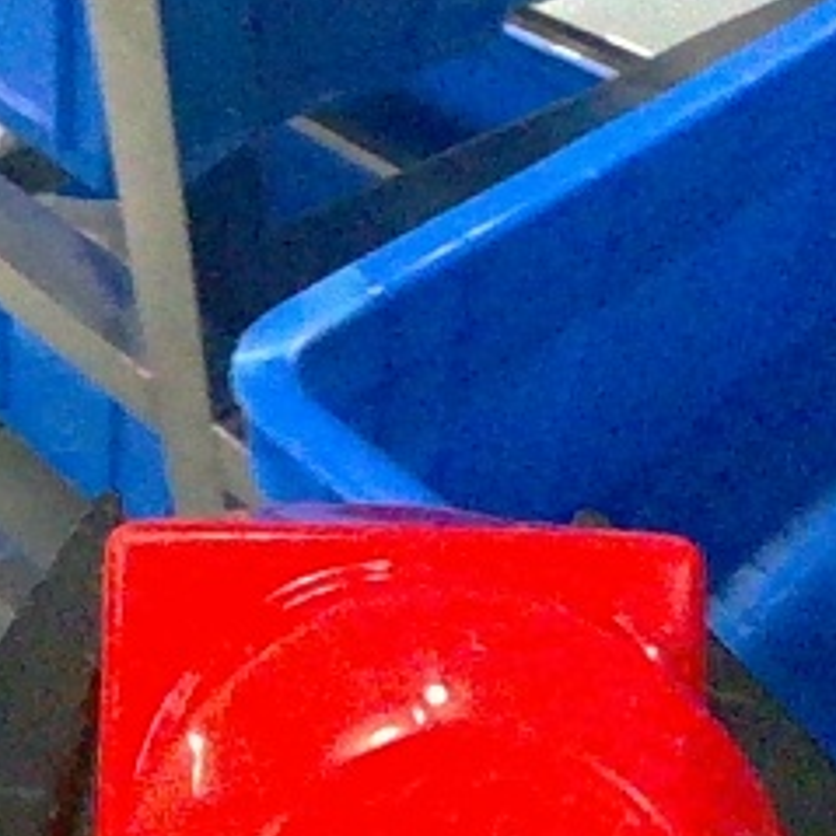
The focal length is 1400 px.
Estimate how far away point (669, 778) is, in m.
0.061
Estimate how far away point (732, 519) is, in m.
0.500
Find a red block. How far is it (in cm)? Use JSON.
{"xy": [428, 792], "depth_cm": 6.2}
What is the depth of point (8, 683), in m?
0.073
